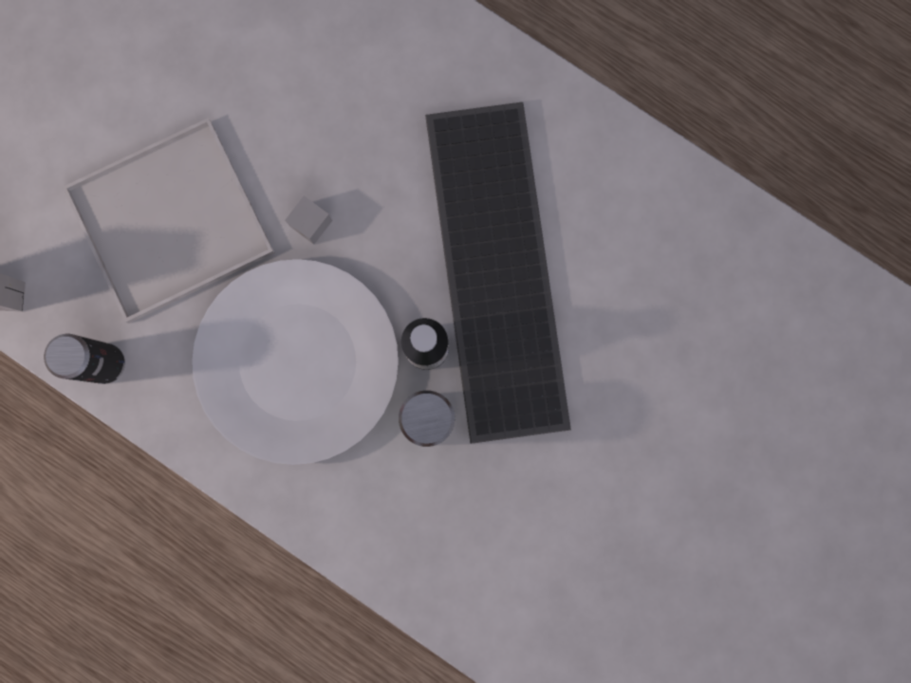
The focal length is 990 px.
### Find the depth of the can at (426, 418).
Roughly 1.15 m.

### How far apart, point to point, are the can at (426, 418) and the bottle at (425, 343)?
Roughly 0.09 m.

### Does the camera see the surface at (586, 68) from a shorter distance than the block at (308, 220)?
Nope.

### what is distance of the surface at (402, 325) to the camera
Roughly 1.28 m.

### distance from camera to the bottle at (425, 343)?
Roughly 1.14 m.

